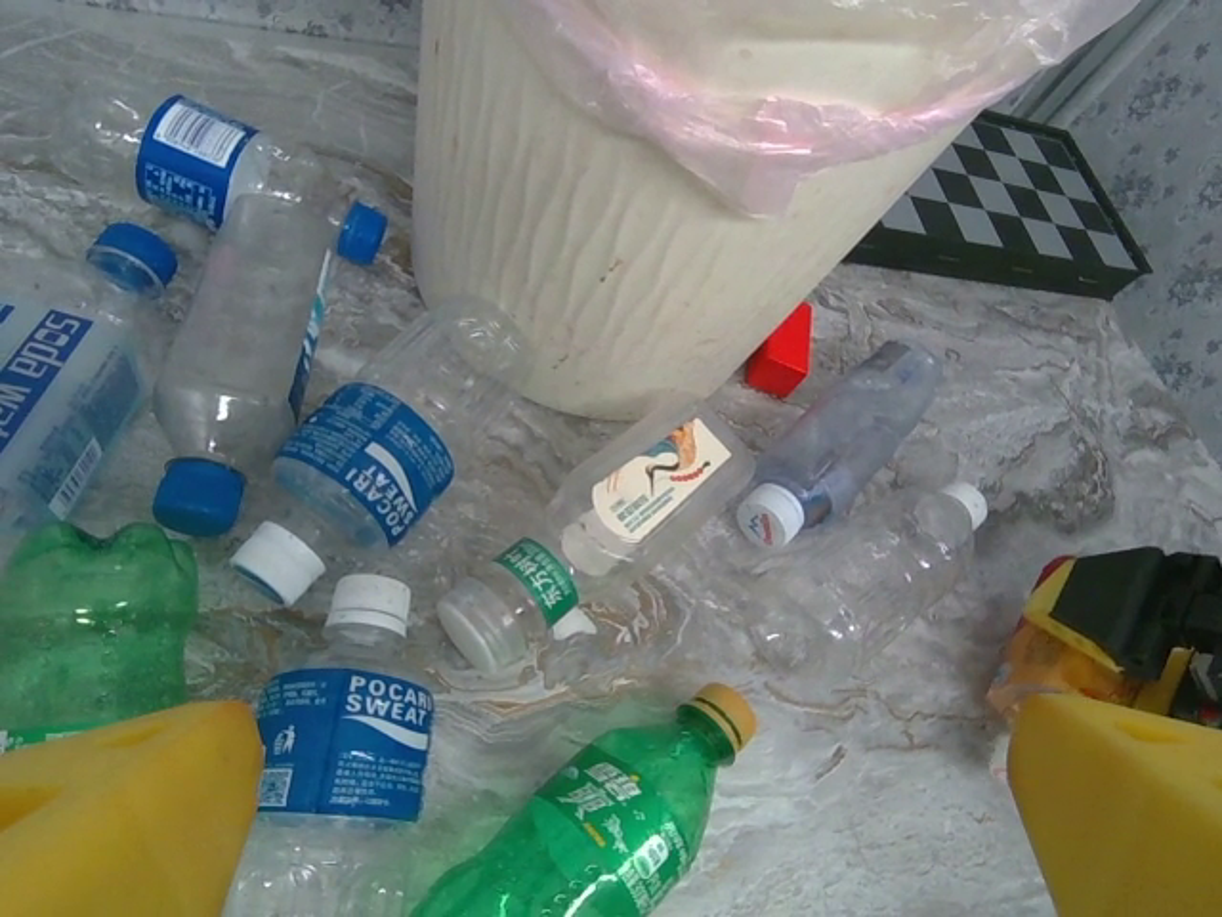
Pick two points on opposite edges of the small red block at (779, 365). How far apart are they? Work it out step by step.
Physical span ≈ 5.5 cm
Opposite edges: (757, 391), (812, 328)
Span in pixels = √((812 − 757)² + (391 − 328)²) = 84 px
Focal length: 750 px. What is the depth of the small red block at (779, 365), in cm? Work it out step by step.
Depth = focal length × physical span ÷ span in pixels = 750 × 5.5 ÷ 84 = 49.1 cm
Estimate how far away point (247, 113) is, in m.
0.449
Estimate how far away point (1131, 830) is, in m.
0.072
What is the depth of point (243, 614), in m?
0.316
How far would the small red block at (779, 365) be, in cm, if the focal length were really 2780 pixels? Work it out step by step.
Depth = focal length × physical span ÷ span in pixels = 2780 × 5.5 ÷ 84 = 182.0 cm
